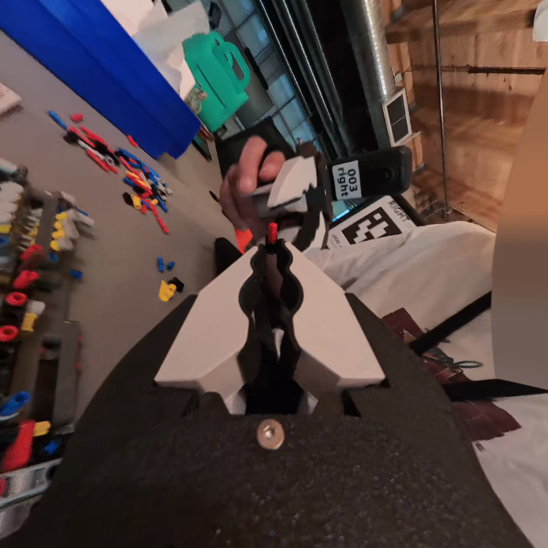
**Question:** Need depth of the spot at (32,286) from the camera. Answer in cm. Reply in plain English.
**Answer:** The spot at (32,286) lies at roughly 12.4 cm from the camera.

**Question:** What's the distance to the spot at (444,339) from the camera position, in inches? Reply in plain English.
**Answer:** The distance from the camera to the spot at (444,339) is 10.4 in.

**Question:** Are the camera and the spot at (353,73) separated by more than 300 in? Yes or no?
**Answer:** No.

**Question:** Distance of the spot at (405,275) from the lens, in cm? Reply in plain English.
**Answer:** From where the picture was taken, the spot at (405,275) is about 34.2 cm away.

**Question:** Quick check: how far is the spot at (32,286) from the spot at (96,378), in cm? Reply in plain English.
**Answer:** Going straight from the spot at (32,286) to the spot at (96,378) covers 6.2 cm.

